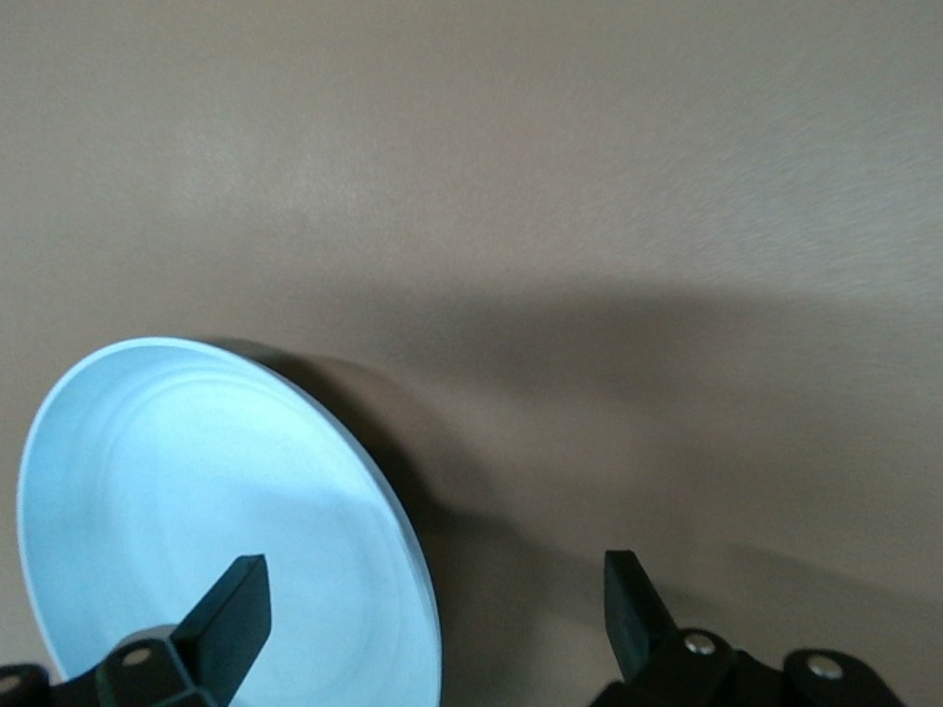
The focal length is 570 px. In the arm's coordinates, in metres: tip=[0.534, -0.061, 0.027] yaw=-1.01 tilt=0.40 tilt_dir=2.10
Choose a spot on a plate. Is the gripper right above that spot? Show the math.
Plate: pixel (174, 460)
Spot straight below the gripper: (481, 520)
Offset right in the picture ~ -0.136 m
Offset up in the picture ~ 0.009 m
Picture right, in the arm's axes = (cos(yaw), sin(yaw)) = (cos(-1.01), sin(-1.01)) = (0.532, -0.847)
Picture up, in the arm's axes = (-sin(yaw), cos(yaw)) = (0.847, 0.532)
Move = offset right * picture right + offset up * picture up = -0.136 * (0.532, -0.847) + 0.009 * (0.847, 0.532) = (-0.065, 0.120) m
New position = tip + move = (0.534, -0.061) + (-0.065, 0.120) = (0.469, 0.059) m
Length of the move = sqrt((-0.065)**2 + 0.120**2) = 0.136 m
Lined up (within 0.02 m)? 0.136 >= 0.02, so no
